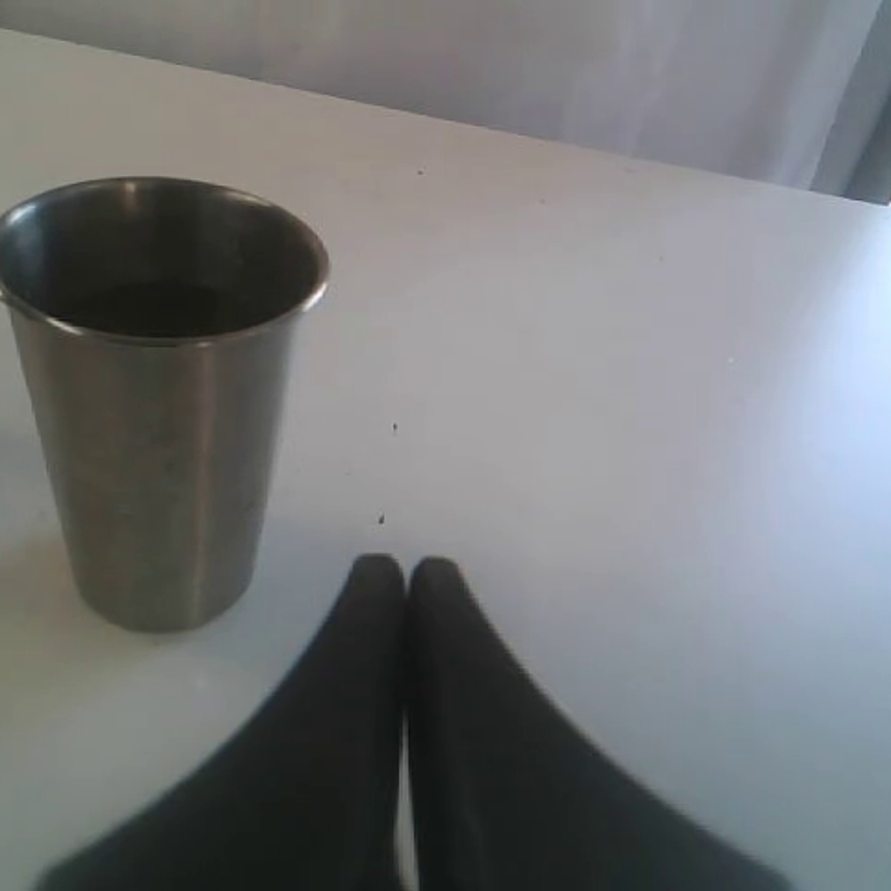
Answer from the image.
Prompt: Is the gripper's left side, from the camera's view, the side facing the steel tumbler?
1. no
2. yes
Response: 2

Prompt: In a list sorted by increasing x-coordinate, would an object exactly at the image centre come before or after the steel tumbler?
1. before
2. after
Response: 2

